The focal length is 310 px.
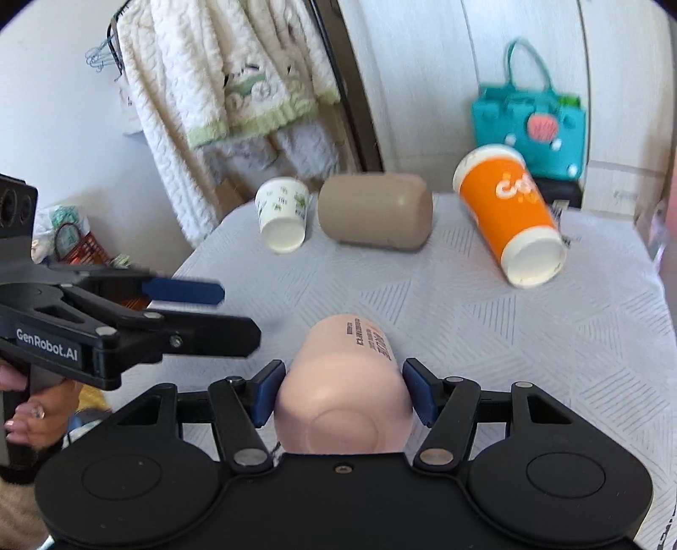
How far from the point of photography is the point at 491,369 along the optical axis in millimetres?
208

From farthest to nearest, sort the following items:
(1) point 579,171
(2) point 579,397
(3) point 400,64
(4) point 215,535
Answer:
1. (3) point 400,64
2. (1) point 579,171
3. (2) point 579,397
4. (4) point 215,535

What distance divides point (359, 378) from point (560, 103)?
80.3 centimetres

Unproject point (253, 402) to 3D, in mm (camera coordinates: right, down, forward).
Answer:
(-29, 35, 97)

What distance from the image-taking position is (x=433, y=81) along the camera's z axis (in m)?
0.740

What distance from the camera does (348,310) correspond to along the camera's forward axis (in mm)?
285

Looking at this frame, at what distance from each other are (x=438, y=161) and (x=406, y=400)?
3.238 ft

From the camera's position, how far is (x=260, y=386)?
10.5 cm

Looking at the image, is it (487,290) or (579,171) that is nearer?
(487,290)

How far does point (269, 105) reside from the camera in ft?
2.183

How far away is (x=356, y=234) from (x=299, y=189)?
0.119m

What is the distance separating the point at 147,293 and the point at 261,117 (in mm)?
664

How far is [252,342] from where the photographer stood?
133mm

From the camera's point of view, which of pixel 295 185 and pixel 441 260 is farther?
pixel 295 185

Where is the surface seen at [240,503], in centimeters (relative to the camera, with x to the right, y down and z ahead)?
(-1.7, 3.6, 4.4)

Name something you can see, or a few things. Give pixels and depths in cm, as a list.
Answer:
- pale pink cup (345, 394): 10.5 cm
- tan cup (375, 216): 29.7 cm
- grey tablecloth (529, 339): 21.4 cm
- grey patterned counter (550, 360): 19.6 cm
- white floral paper cup (282, 216): 34.6 cm
- orange paper cup (508, 212): 23.7 cm

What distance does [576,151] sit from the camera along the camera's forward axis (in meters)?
0.555

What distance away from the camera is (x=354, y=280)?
0.312 meters
